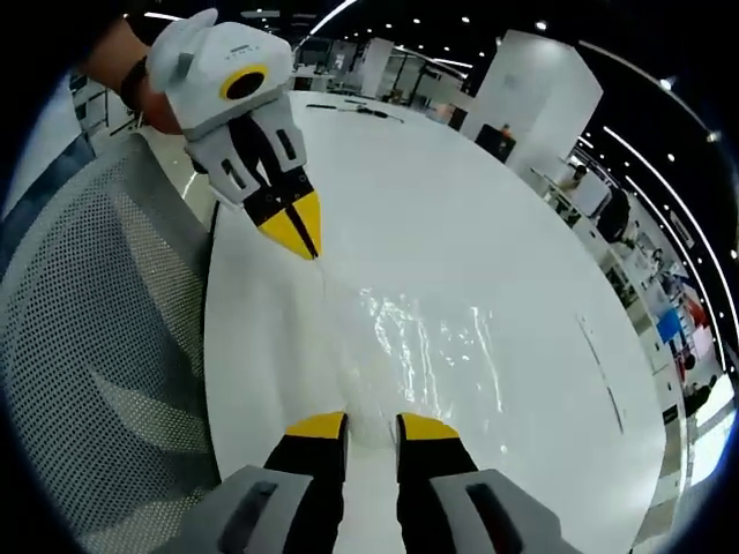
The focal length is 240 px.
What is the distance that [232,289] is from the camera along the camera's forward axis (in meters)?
0.210

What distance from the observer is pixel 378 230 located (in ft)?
1.053

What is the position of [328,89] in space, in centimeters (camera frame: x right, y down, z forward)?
(-64.3, -322.5, 280.2)

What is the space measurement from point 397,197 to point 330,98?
102.0 centimetres

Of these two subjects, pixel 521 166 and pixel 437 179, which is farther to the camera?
pixel 521 166

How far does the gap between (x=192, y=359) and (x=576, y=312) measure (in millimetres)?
627

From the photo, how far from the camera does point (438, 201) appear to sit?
1.423 feet

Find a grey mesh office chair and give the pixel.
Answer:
(98, 346)

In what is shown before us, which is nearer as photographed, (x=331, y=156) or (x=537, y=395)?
(x=537, y=395)

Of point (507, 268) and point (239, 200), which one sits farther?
point (507, 268)

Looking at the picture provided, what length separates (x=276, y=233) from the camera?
0.171 metres

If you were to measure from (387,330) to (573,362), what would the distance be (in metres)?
0.328

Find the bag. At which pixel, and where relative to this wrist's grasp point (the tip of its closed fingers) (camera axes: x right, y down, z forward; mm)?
(432, 352), offset (51, 2, 103)

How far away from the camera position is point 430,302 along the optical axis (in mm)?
269

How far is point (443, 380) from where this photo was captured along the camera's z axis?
0.215 m

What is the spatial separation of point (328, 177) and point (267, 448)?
39.2cm

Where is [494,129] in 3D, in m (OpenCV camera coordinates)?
(1.108, -1.454, 1.588)

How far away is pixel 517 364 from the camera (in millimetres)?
251

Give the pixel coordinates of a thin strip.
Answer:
(614, 406)

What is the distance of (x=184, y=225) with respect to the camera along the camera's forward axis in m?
0.198
